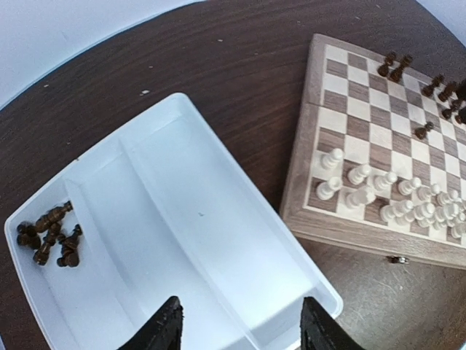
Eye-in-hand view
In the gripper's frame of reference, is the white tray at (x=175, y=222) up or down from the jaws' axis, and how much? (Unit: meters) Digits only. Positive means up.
-0.050
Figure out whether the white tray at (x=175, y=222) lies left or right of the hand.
left
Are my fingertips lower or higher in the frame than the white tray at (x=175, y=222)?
Lower
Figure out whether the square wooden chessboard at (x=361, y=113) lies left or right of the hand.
right
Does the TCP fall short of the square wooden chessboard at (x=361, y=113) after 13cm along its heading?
Yes
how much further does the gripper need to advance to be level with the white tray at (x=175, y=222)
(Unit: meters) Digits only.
0.139
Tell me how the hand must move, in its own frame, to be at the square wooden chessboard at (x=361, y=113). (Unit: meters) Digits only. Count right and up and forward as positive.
0.141, 0.054, 0.208
